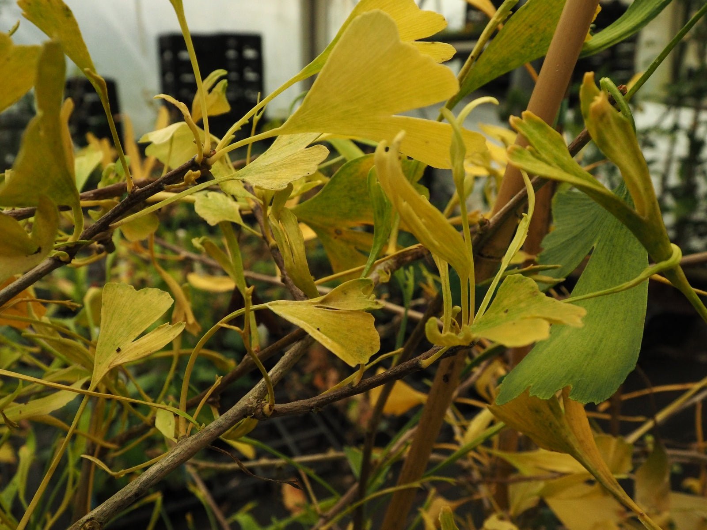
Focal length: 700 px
the black plastic crate near (210, 61) est. width - 12.8 in
camera range to the black plastic crate near (210, 61) - 82.4 in
dist the black plastic crate near (210, 61) to the green ginkgo leaf near (596, 338) - 79.9 in
